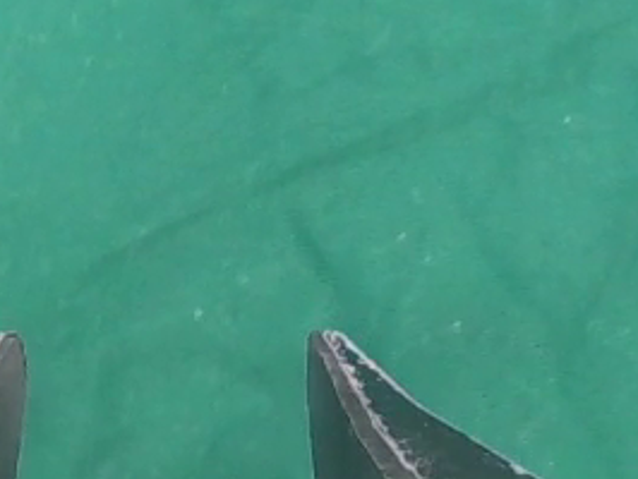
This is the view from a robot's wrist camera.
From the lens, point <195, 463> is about 0.254 m away.
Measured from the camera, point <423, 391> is 0.277 m away.
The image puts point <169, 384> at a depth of 0.257 m.
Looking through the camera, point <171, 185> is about 0.271 m away.
